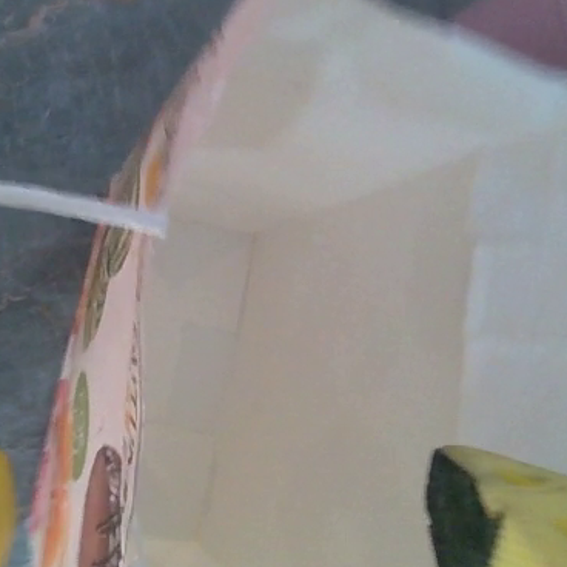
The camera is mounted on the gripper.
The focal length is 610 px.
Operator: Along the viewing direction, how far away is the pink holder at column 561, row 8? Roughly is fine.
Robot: 37 centimeters, roughly.
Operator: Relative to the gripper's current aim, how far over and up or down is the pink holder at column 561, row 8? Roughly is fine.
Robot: Just 21 centimeters right and 5 centimeters up.
